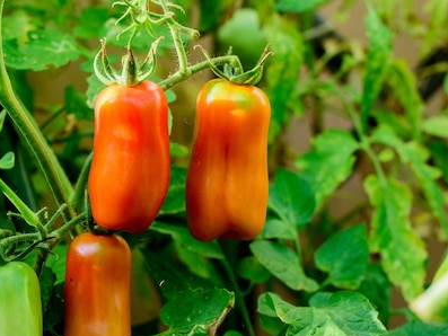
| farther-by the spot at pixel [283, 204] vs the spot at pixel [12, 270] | 184 millimetres |
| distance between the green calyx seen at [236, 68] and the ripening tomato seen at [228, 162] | 50 millimetres |
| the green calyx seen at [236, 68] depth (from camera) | 571 millimetres |
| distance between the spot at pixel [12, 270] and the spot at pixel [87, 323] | 51 millimetres |
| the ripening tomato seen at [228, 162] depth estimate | 570 millimetres |
